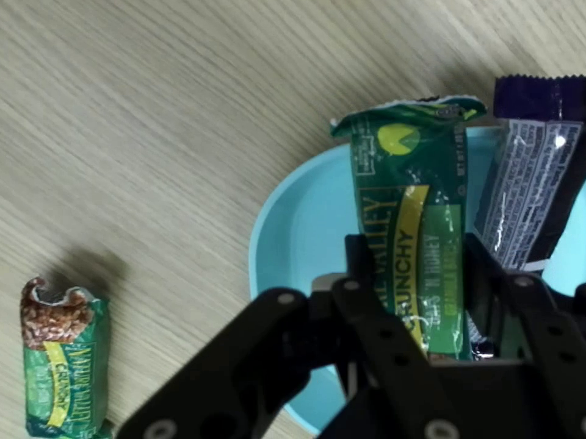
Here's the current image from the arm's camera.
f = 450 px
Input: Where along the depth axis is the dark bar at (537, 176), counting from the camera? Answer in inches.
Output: 6.6 inches.
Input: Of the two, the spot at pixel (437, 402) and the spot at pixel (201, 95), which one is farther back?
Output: The spot at pixel (201, 95).
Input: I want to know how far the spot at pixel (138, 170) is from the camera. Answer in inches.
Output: 9.1 inches.
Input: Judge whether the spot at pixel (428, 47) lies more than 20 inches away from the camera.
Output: No.
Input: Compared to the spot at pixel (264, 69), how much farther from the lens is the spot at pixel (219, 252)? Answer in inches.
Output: 1.7 inches.
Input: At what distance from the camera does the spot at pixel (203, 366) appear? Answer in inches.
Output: 3.8 inches.
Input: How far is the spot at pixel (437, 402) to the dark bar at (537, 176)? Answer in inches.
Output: 5.0 inches.
